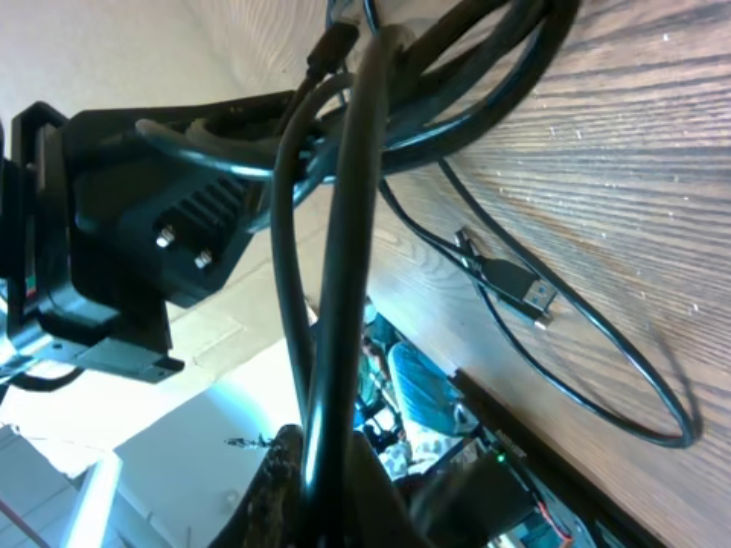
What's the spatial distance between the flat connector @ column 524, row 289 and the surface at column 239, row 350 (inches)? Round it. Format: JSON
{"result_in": 29}
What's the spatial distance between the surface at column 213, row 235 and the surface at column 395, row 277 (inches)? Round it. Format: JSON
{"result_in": 17}
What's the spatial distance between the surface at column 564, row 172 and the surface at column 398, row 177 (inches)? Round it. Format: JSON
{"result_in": 7}
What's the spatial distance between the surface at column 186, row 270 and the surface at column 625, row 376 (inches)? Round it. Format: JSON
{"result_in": 8}
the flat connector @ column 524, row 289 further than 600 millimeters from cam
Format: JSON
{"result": false}
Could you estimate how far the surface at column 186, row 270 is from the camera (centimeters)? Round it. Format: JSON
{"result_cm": 18}
